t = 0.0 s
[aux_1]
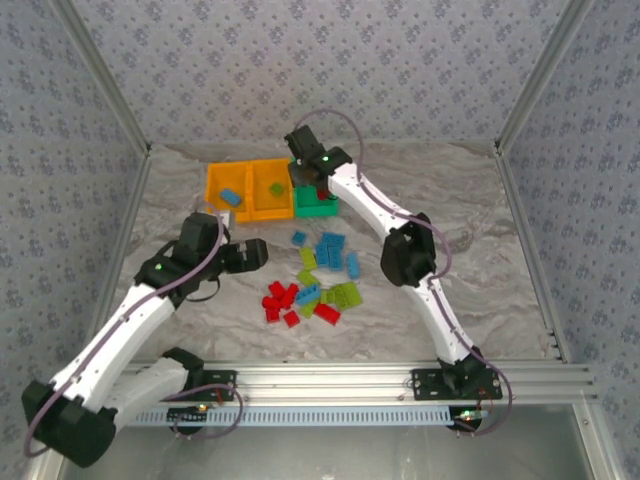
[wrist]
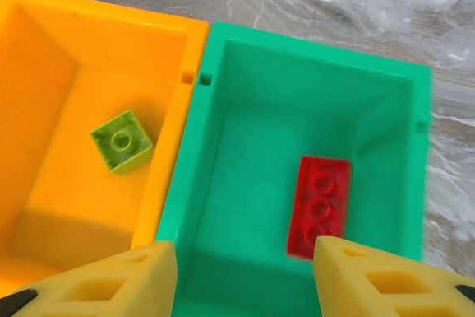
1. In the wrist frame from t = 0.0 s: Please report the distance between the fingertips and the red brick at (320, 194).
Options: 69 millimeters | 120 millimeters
120 millimeters
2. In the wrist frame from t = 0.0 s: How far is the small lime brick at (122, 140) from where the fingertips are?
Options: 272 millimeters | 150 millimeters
150 millimeters
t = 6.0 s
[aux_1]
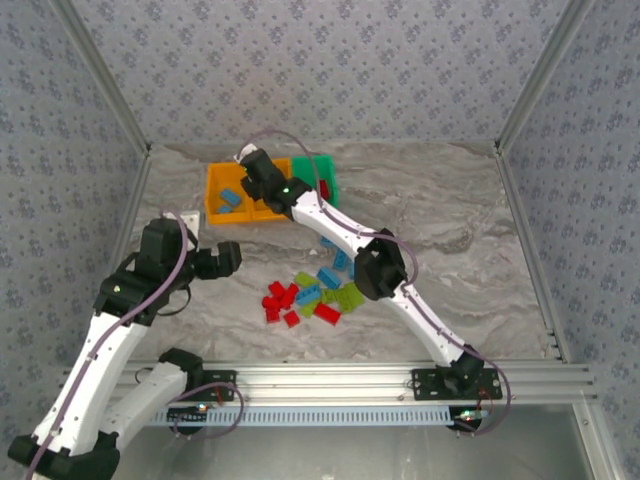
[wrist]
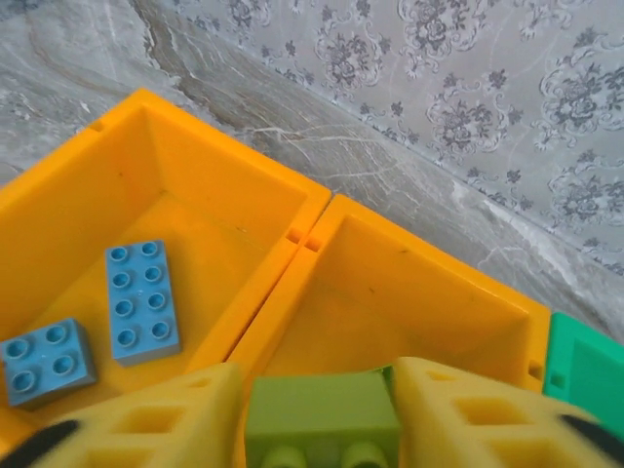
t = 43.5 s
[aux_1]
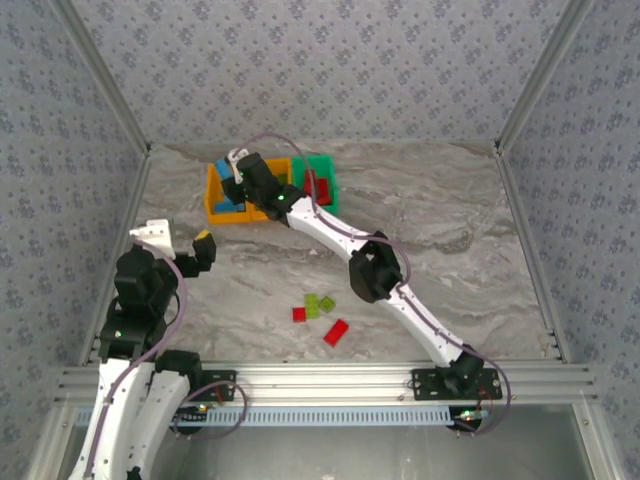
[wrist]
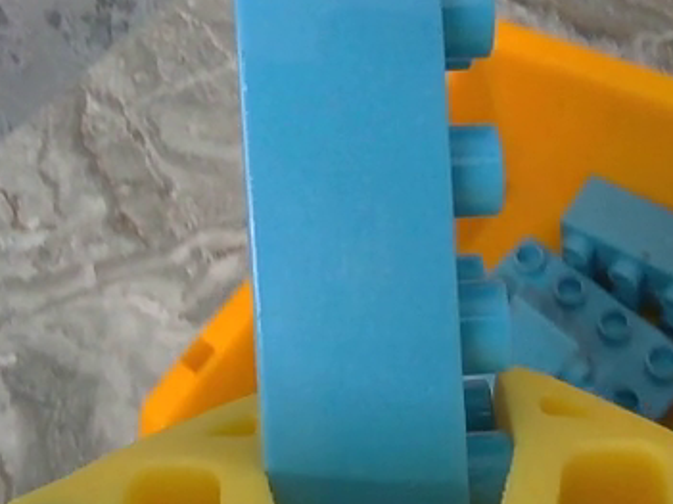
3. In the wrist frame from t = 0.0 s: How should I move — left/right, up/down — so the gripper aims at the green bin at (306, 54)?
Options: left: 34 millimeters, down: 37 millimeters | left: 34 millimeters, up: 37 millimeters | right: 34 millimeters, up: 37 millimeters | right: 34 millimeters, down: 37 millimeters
right: 34 millimeters, up: 37 millimeters
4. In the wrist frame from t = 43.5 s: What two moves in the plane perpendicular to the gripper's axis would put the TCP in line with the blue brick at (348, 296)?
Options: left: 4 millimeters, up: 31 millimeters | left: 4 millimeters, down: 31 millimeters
left: 4 millimeters, up: 31 millimeters
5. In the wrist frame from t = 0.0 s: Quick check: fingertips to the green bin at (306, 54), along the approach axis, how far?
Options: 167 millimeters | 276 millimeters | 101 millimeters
101 millimeters
